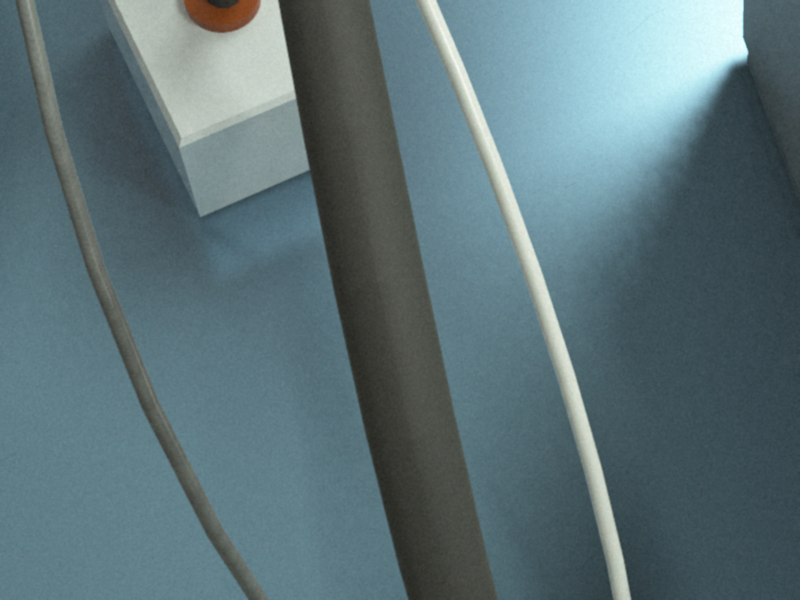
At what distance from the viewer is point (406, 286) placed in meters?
0.201

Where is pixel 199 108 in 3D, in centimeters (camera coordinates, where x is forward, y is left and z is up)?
(48.5, 6.7, 6.4)

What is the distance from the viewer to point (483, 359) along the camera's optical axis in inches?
20.44

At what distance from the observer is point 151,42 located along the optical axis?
494mm

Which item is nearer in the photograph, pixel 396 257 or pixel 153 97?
pixel 396 257

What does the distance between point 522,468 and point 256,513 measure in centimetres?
9.4

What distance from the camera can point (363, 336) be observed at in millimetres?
202

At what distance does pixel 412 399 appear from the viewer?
202 mm

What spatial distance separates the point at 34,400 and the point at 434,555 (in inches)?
13.09

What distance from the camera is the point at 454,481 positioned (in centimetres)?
20.7

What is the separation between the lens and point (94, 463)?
50.5 cm

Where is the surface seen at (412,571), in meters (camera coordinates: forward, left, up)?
(0.211, -0.002, -0.040)

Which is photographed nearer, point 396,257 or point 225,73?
point 396,257

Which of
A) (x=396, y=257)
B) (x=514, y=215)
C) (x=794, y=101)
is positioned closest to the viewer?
(x=396, y=257)

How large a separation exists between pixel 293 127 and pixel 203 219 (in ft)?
0.184

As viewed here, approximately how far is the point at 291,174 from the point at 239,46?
0.062 metres

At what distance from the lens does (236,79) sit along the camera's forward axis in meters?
0.489

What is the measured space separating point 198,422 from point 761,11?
0.797ft

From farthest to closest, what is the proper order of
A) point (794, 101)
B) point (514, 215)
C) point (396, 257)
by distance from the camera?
point (794, 101)
point (514, 215)
point (396, 257)

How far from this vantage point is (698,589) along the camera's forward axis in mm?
491

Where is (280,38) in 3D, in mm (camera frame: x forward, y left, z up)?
(495, 41, 90)

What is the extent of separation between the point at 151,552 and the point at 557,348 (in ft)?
0.588
